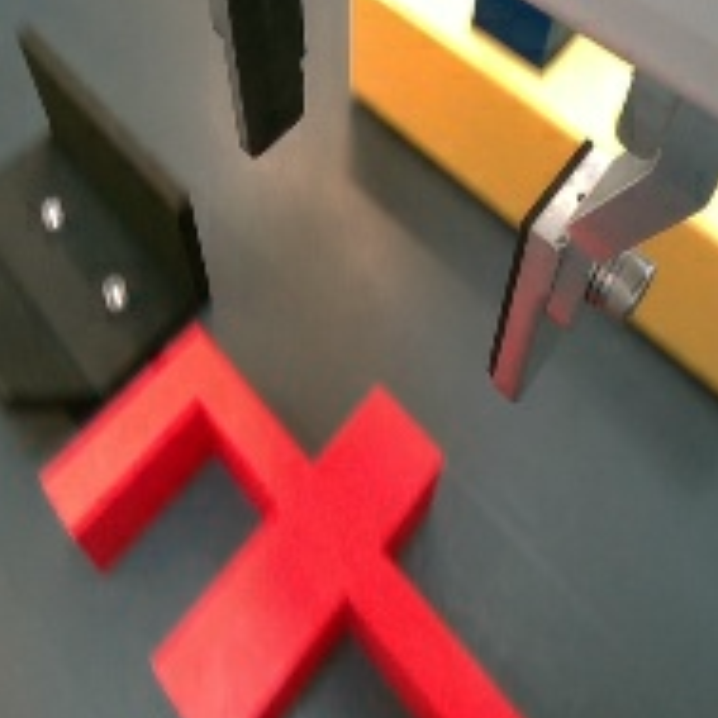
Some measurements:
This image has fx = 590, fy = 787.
**Tell me which of the spot at x=636, y=640 and the spot at x=457, y=153 sits nearer to the lens.**
the spot at x=636, y=640

**How far off is the spot at x=70, y=313 from whoever took this picture?**
9.9 in

**How far does the spot at x=609, y=495 lie from the point of view of this shot?**
9.0 in

**Report the point-to-point distance between the spot at x=142, y=396 and the spot at x=609, y=495.**
7.0 in

